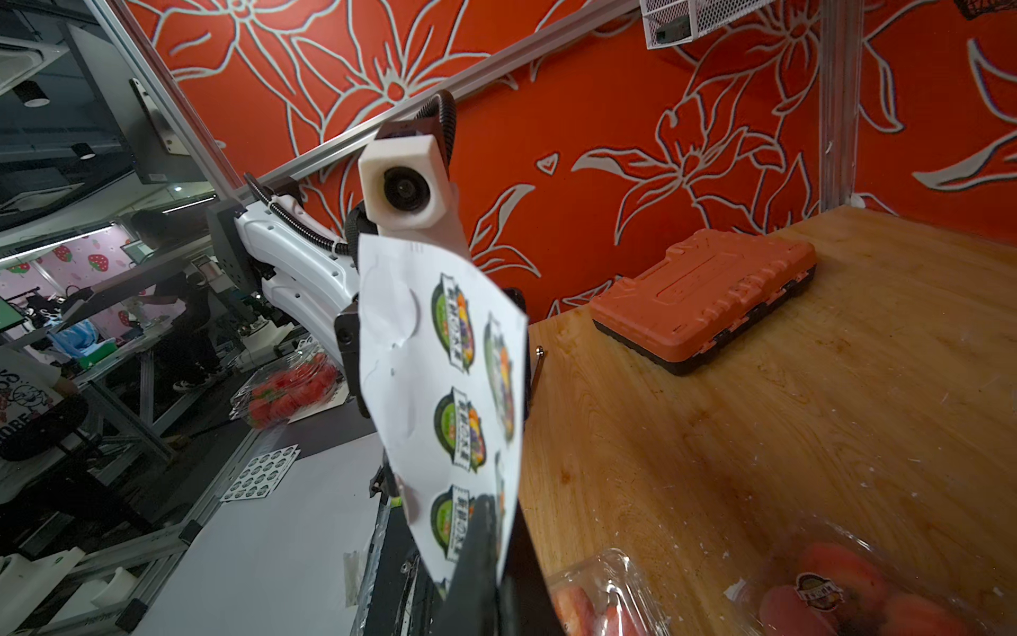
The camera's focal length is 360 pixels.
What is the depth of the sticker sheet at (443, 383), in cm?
9.8
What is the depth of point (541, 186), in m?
0.672
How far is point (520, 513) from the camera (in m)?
0.083
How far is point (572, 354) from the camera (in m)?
0.600
